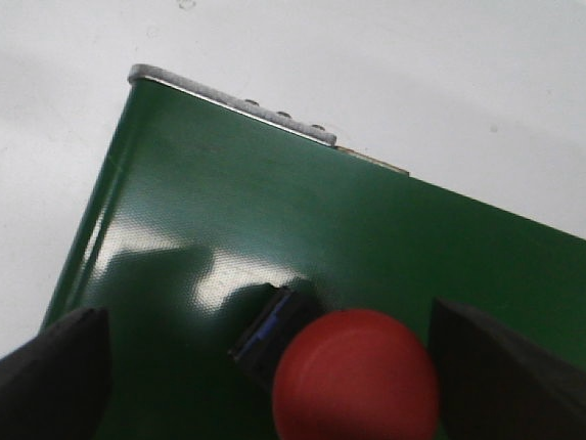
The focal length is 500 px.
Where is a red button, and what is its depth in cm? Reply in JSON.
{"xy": [355, 389], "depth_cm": 10.6}
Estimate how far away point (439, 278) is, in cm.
19.8
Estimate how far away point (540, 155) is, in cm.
29.5
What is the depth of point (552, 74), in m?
0.301
